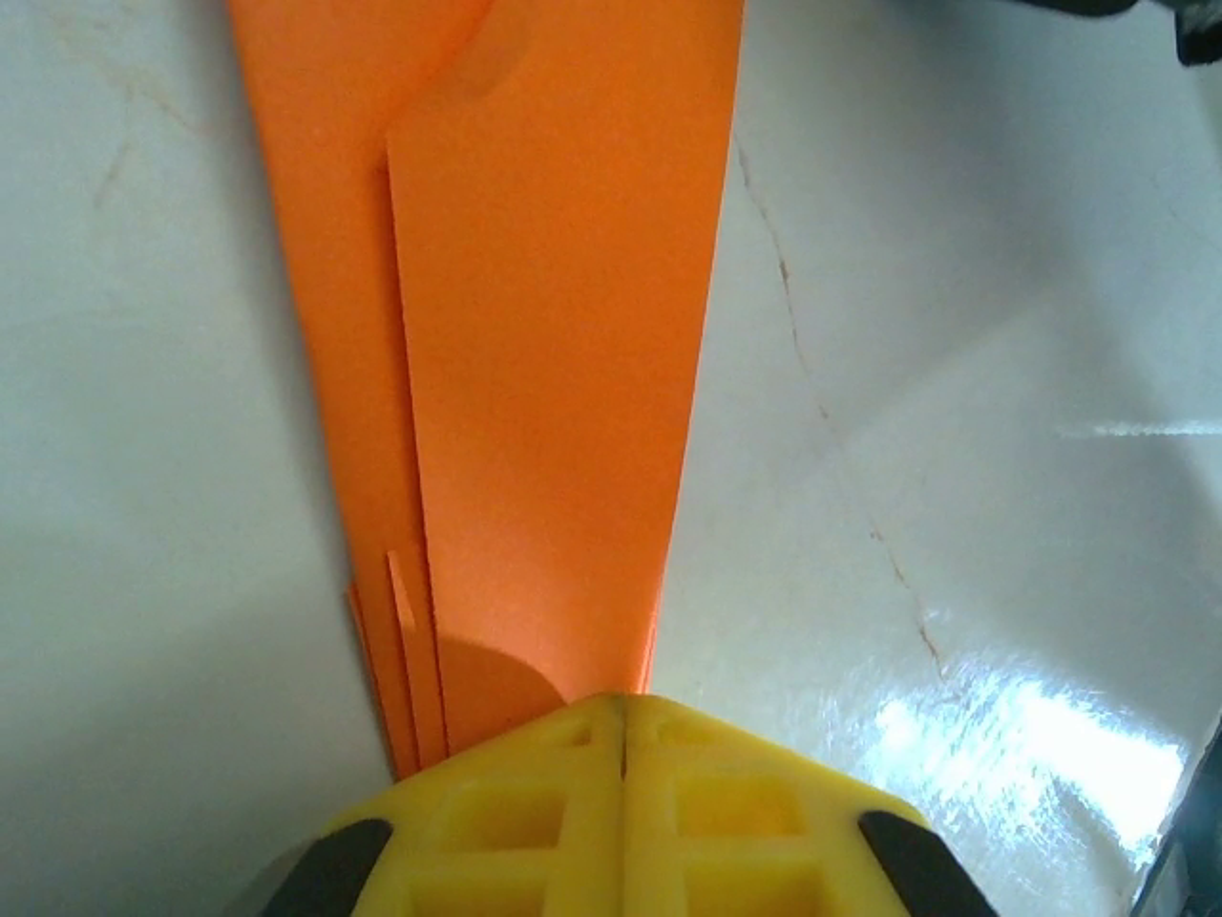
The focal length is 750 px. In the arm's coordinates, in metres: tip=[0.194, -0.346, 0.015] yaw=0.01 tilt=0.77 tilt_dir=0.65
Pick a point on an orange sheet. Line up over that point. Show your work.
Orange sheet: at (554, 134)
Going straight down, the gripper lands at: (609, 729)
Gap right in the image ≈ -0.011 m
Gap up in the image ≈ 0.070 m
Image right, in the arm's axes = (cos(yaw), sin(yaw)) = (cos(0.01), sin(0.01)) = (1.000, 0.010)
Image up, in the arm's axes = (-sin(yaw), cos(yaw)) = (-0.010, 1.000)
Move = gap right × image right + gap up × image up = -0.011 × (1.000, 0.010) + 0.070 × (-0.010, 1.000) = (-0.012, 0.070) m
Target = tip + move = (0.194, -0.346) + (-0.012, 0.070) = (0.182, -0.276) m
Length of the move = √((-0.012)² + 0.070²) = 0.071 m
Lined up already (within 0.02 m)? 0.071 ≥ 0.02, so no
